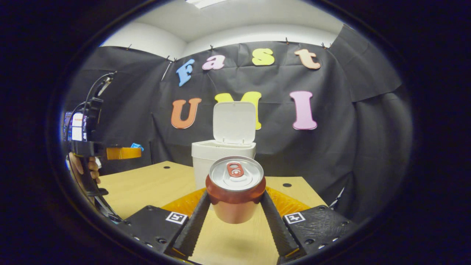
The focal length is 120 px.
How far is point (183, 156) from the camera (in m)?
0.945
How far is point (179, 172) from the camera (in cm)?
75.4
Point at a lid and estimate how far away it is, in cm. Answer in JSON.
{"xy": [233, 113], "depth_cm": 50.8}
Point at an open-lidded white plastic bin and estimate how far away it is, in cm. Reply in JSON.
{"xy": [233, 142], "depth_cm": 53.1}
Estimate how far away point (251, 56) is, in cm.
81.3
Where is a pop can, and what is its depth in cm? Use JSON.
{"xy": [236, 182], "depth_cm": 10.5}
